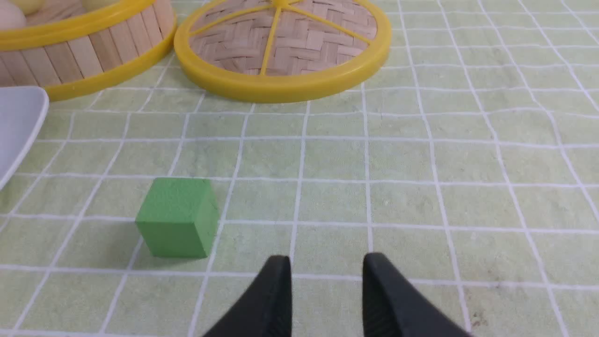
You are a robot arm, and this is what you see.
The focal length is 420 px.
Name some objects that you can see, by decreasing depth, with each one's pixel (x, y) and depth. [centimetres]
yellow woven basket lid: [263, 51]; 39.5 cm
yellow basket: [76, 53]; 37.5 cm
white plate: [24, 110]; 35.0 cm
green cube: [177, 217]; 24.0 cm

